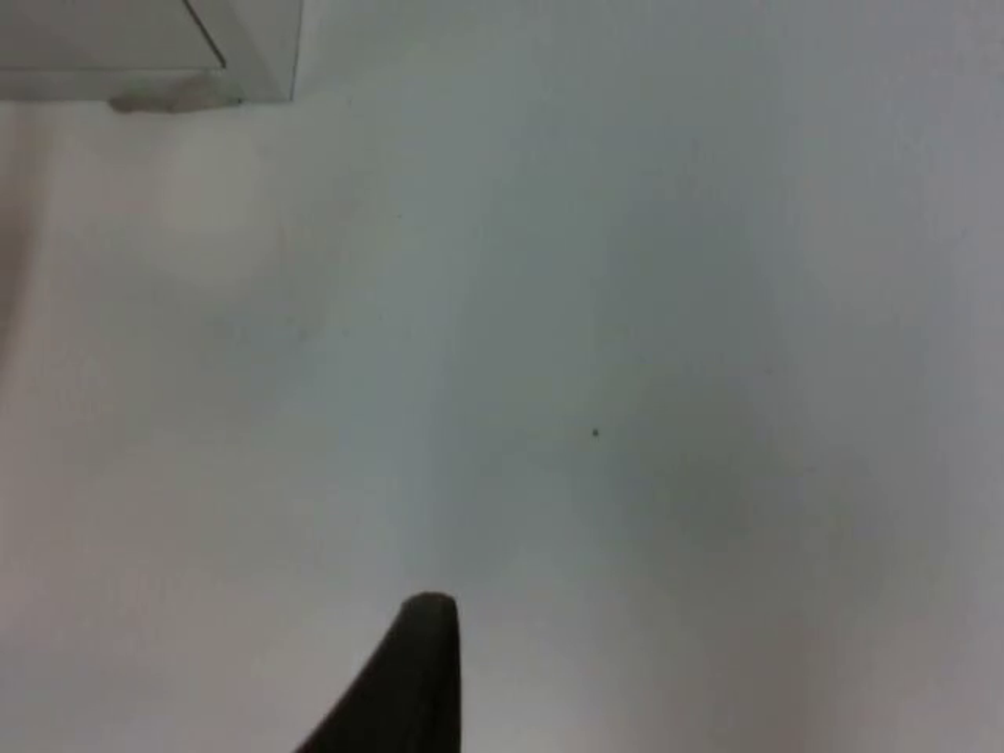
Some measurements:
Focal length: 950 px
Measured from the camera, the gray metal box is 0.342 meters away.
